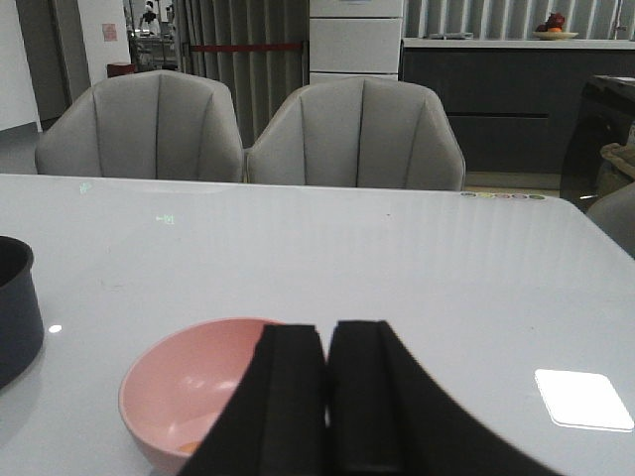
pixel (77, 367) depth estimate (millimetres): 417
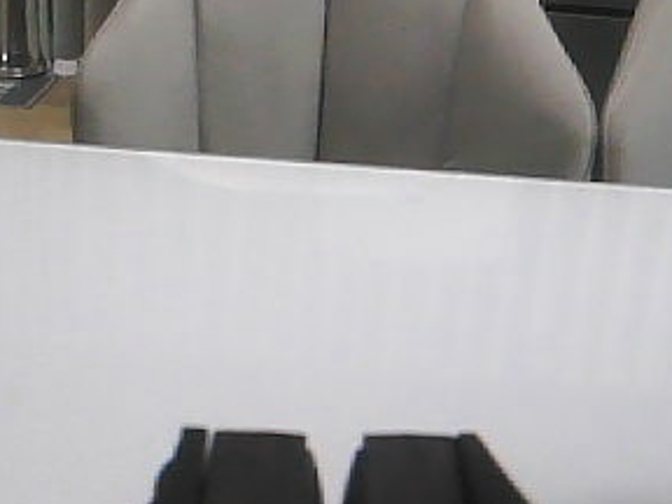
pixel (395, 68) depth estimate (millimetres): 1138
